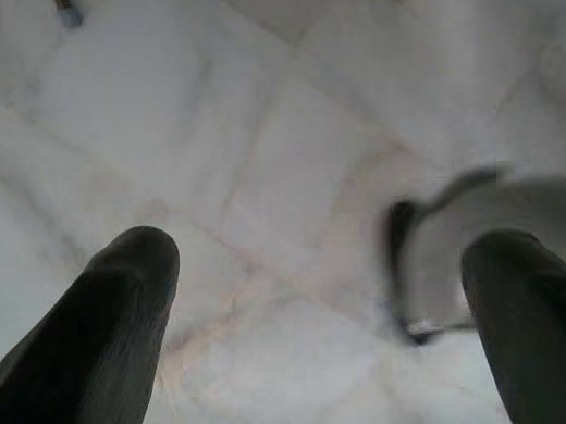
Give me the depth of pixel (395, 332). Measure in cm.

About 58.6 cm

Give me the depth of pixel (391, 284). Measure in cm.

About 58.4 cm

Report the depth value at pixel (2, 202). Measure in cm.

About 65.3 cm

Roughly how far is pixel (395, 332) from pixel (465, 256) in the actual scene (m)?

About 0.515 m

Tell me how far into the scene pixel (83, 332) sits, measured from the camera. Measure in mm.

About 64 mm

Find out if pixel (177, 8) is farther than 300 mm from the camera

Yes

